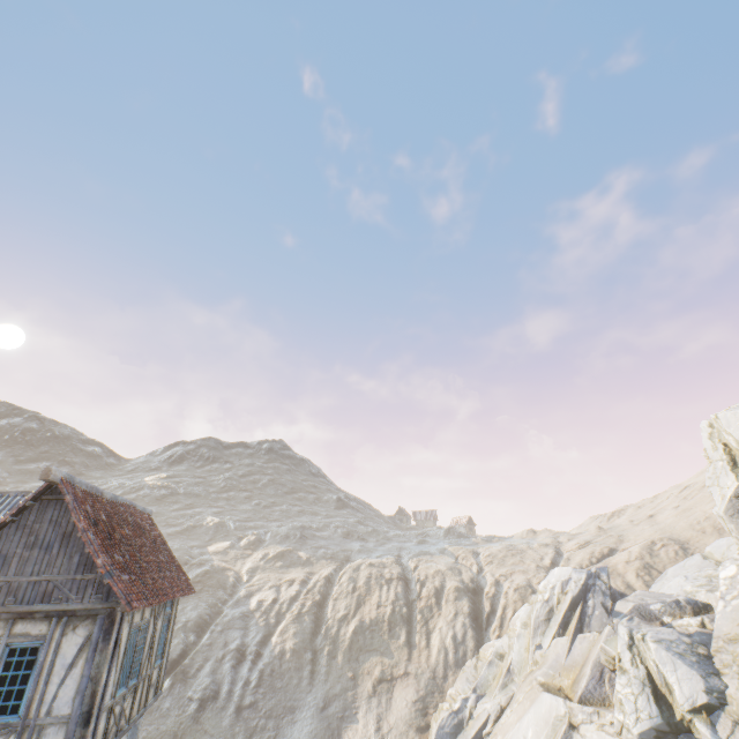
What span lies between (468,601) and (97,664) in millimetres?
37899

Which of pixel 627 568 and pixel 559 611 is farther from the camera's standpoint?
pixel 627 568

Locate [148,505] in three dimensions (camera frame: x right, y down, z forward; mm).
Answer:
(-42526, 26093, 71062)

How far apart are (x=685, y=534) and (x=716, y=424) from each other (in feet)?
82.0

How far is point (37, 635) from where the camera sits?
830 cm

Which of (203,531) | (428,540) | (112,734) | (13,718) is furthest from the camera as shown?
(428,540)

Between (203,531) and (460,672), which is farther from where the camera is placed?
(203,531)

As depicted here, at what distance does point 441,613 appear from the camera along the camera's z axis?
36719mm

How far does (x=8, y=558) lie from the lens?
8.69m

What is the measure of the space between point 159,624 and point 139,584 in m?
3.55

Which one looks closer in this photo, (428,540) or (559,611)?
(559,611)

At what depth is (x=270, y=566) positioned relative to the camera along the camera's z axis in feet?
165

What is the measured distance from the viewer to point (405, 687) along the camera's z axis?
28.7 meters

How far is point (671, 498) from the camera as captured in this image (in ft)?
186

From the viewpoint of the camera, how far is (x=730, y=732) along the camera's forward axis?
14859 mm

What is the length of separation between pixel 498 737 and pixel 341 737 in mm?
10652

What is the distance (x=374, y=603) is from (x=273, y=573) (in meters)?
16.0

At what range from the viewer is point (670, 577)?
29.2 meters

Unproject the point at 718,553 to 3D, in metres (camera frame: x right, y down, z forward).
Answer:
(26.51, 13.98, 28.05)

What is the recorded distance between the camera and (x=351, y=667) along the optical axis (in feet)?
102

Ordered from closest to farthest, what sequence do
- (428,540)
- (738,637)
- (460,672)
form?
(738,637) < (460,672) < (428,540)

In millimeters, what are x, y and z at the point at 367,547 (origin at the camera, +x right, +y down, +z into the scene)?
(-286, 29421, 60938)

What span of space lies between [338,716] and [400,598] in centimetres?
1420
